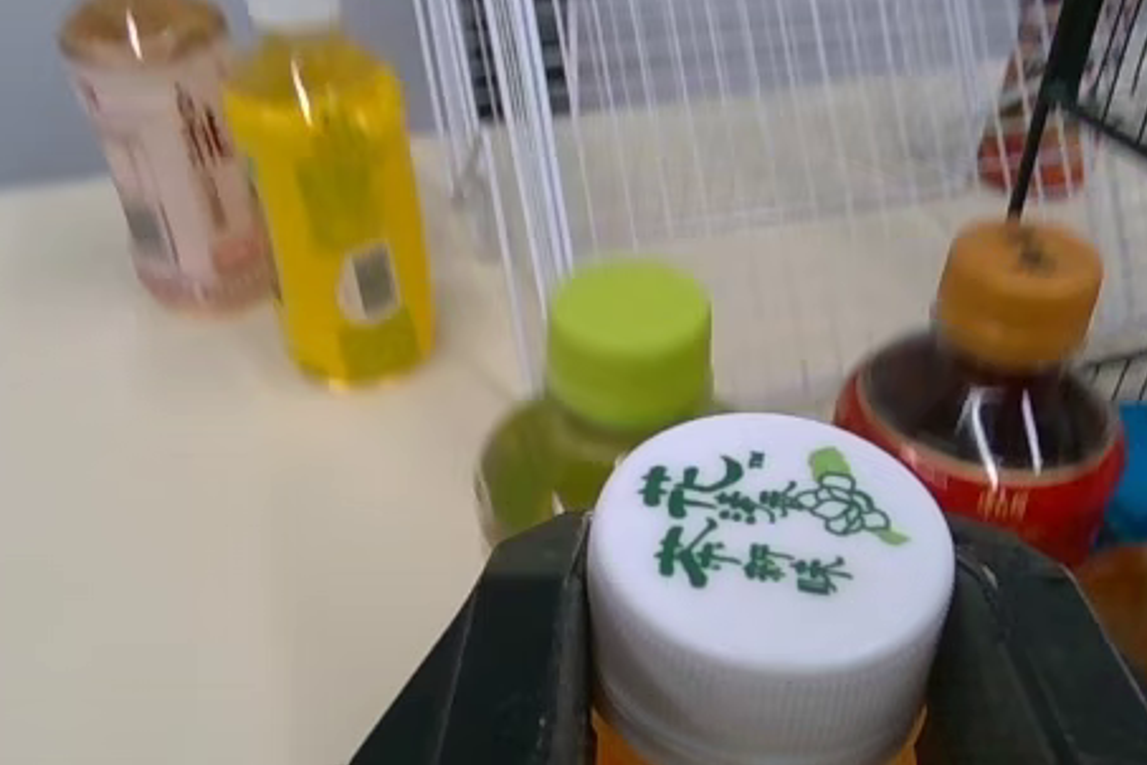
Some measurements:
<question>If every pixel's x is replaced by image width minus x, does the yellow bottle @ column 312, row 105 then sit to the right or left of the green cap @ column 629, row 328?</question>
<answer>right</answer>
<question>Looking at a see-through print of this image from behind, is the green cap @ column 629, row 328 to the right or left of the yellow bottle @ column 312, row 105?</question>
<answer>left</answer>
